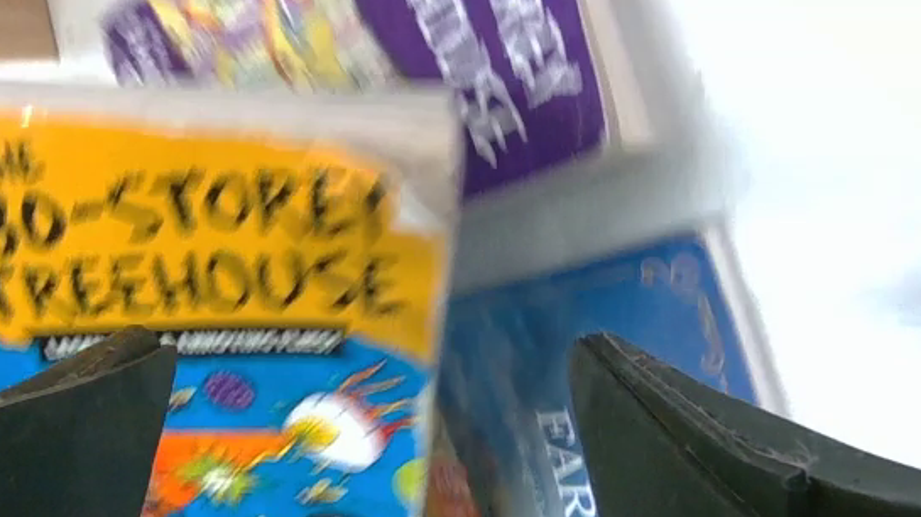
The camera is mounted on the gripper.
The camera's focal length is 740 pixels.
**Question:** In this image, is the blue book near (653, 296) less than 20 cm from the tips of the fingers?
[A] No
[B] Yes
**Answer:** B

